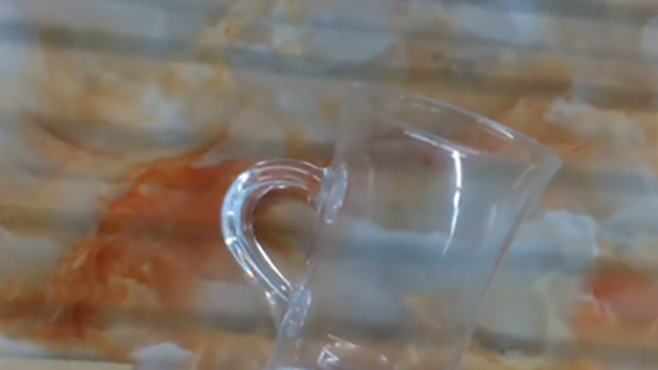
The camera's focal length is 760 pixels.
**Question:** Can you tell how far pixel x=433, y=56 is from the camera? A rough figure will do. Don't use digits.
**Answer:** Thirty-six centimetres.

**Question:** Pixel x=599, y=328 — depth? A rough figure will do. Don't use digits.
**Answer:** Thirty-six centimetres.

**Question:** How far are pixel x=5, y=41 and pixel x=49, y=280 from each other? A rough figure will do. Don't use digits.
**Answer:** Eleven centimetres.

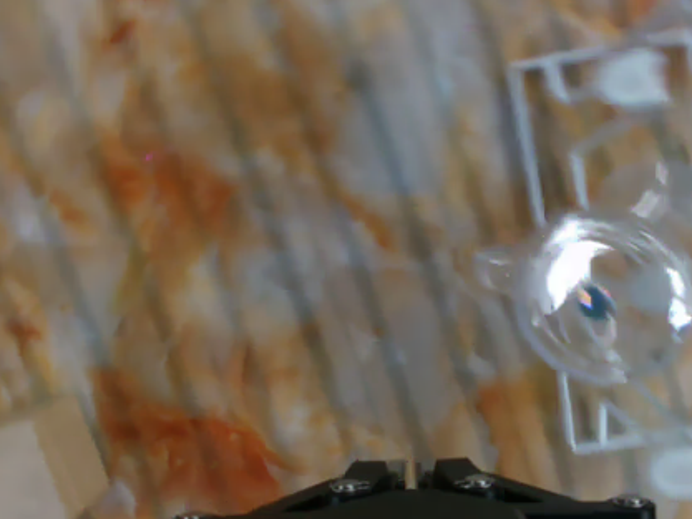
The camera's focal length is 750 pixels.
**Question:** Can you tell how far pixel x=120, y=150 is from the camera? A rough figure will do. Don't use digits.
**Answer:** Forty-six centimetres.

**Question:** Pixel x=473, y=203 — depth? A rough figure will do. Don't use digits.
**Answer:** Forty-five centimetres.

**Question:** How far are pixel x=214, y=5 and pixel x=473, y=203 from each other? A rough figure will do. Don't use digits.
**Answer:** Nineteen centimetres.

